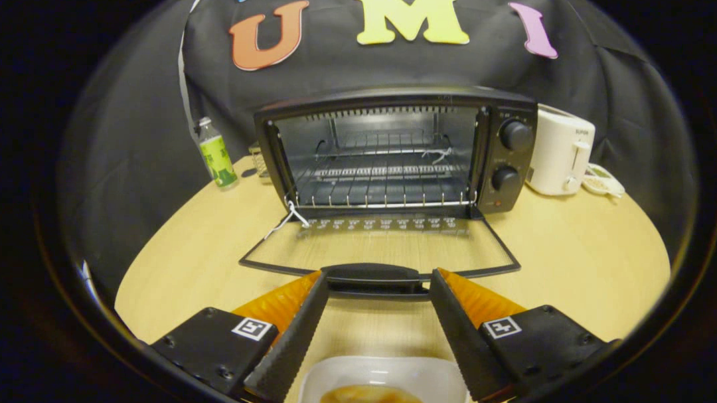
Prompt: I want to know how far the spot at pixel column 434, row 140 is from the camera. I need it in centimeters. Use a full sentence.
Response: The spot at pixel column 434, row 140 is at a depth of 38.7 cm.

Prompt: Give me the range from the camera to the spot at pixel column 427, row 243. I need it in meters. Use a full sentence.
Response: The depth of the spot at pixel column 427, row 243 is 0.255 m.

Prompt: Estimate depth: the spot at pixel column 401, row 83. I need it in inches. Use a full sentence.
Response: The depth of the spot at pixel column 401, row 83 is 19.7 in.

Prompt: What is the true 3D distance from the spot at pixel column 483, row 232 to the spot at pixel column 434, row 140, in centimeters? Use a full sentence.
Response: Between the spot at pixel column 483, row 232 and the spot at pixel column 434, row 140, the distance is 23.2 cm.

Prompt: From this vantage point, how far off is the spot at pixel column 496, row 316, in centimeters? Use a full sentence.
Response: The camera is separated from the spot at pixel column 496, row 316 by 7.1 cm.

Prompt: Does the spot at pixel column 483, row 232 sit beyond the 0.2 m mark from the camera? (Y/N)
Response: Y.

